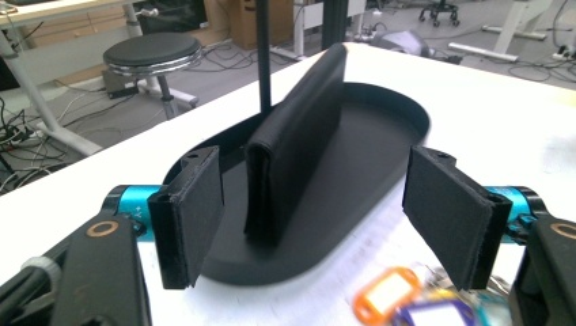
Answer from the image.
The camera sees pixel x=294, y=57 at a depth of 2.284 meters.
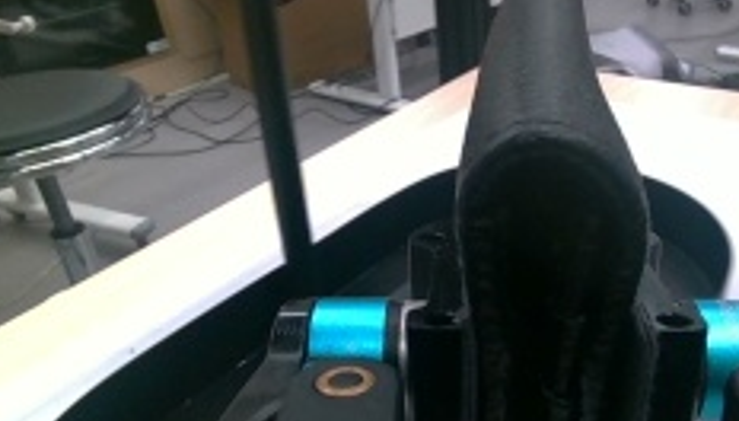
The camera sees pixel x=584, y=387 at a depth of 0.079 meters.
